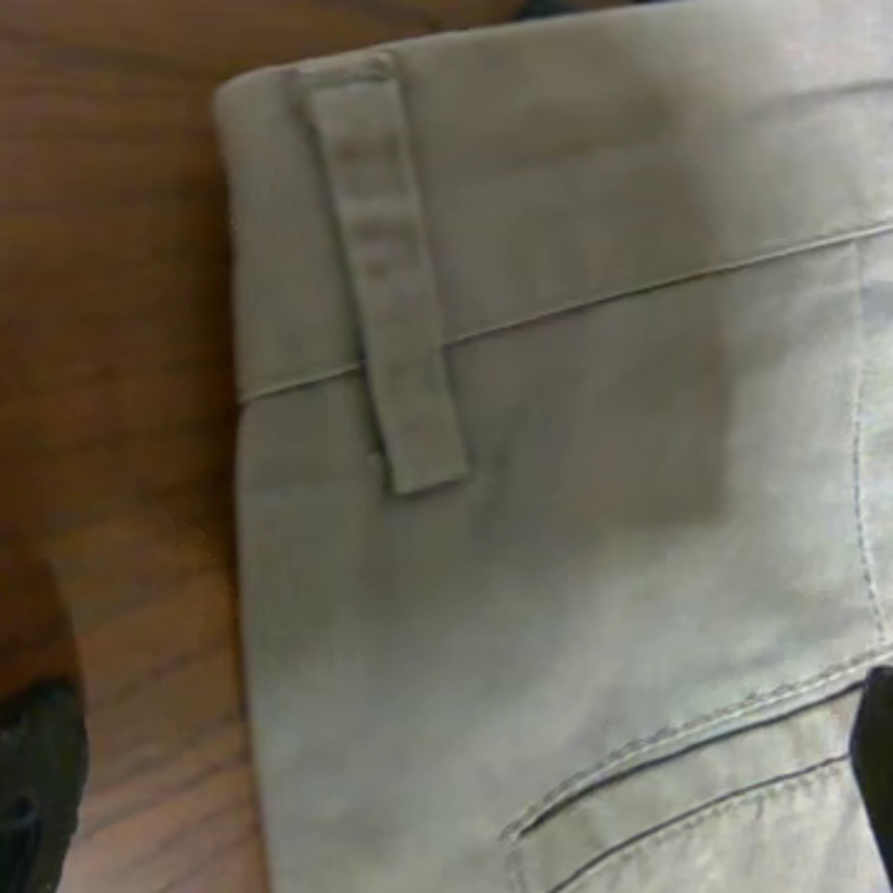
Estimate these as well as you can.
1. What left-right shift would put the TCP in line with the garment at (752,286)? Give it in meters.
0.049 m right.
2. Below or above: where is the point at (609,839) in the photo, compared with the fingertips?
Below.
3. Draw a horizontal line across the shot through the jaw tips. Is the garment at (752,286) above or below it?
Above.
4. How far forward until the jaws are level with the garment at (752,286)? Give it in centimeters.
Around 6.4 cm.
